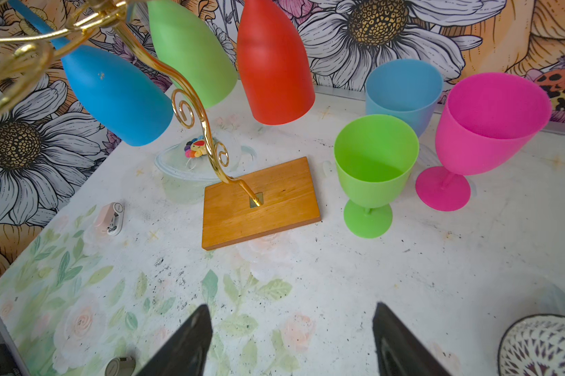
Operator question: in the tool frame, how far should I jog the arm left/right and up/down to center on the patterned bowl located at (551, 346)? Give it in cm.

Right by 27.4 centimetres, down by 15.9 centimetres.

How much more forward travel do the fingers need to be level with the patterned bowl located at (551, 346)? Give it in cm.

Roughly 7.8 centimetres.

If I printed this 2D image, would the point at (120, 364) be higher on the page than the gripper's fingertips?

No.

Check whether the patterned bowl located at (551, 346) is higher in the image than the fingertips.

No.

